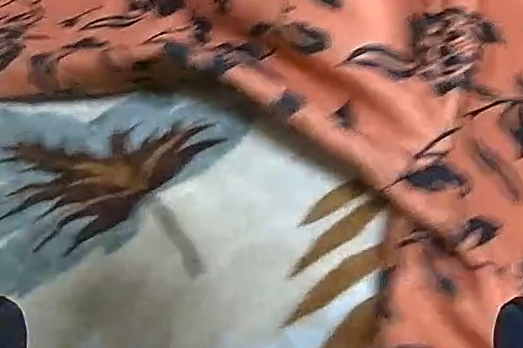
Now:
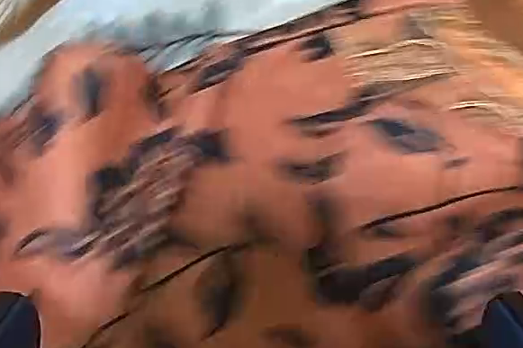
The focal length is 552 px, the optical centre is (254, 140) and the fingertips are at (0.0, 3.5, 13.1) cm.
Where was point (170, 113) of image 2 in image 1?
[432, 3]
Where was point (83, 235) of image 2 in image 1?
[405, 61]
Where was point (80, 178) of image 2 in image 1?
[400, 17]
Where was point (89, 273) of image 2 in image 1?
[415, 93]
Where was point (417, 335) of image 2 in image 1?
out of view
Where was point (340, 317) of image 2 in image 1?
out of view
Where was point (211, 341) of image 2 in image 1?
out of view
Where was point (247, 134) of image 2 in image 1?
[507, 29]
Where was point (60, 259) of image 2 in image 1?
[387, 75]
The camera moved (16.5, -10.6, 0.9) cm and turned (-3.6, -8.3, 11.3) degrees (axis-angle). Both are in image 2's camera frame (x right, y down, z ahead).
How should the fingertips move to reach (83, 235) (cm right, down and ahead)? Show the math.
Match in image 1: (405, 61)
Lens distortion: small
With the camera's turn undone = (405, 61) rotated by (3.6, 8.3, -11.3) degrees = (474, -18)
Disparity in x = 474 − 83 = 391 px
Pixels from centre = 474 − 254 = 220 px
Depth = (focal length × move right − pixels from centre × move ahead) ÷ disparity = (552 × 16.5 − 220 × 0.9) ÷ 391 = (9108 − 198) ÷ 391 = 8910 ÷ 391 = 22.8 cm
Right of the camera ≈ -7.4 cm
Down from the camera ≈ 4.1 cm
Offset = (right, down, depth) − fingertips = (-7.4, 4.1, 22.8) − (0.0, 3.5, 13.1) = (-7.4, 0.6, 9.7) cm
Would closing now pinch that exact spot? no
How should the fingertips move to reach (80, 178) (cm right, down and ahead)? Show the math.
Match in image 1: (400, 17)
Lens distortion: small
With the camera's turn undone = (400, 17) rotated by (3.6, 8.3, -11.3) degrees = (460, -63)
Disparity in x = 460 − 80 = 380 px
Pixels from centre = 460 − 254 = 206 px
Depth = (focal length × move right − pixels from centre × move ahead) ÷ disparity = (552 × 16.5 − 206 × 0.9) ÷ 380 = (9108 − 185.4) ÷ 380 = 8922.6 ÷ 380 = 23.5 cm
Right of the camera ≈ -7.7 cm
Down from the camera ≈ 1.7 cm
Offset = (right, down, depth) − fingertips = (-7.7, 1.7, 23.5) − (0.0, 3.5, 13.1) = (-7.7, -1.8, 10.4) cm
Would closing now pinch that exact spot? no
